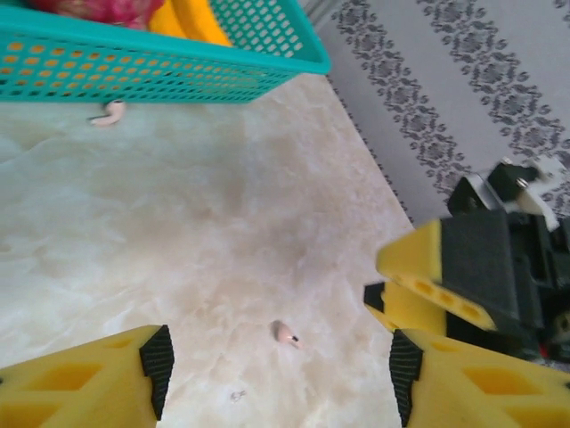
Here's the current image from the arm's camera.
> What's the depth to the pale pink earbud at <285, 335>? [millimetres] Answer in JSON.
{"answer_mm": 307}
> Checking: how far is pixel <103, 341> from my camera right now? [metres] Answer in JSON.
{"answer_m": 0.081}
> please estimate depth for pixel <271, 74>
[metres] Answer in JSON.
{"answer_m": 0.358}
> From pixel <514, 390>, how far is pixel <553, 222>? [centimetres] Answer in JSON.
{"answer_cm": 18.8}
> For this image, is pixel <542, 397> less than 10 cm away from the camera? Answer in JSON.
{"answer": true}
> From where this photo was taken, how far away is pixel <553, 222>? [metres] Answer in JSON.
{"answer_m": 0.212}
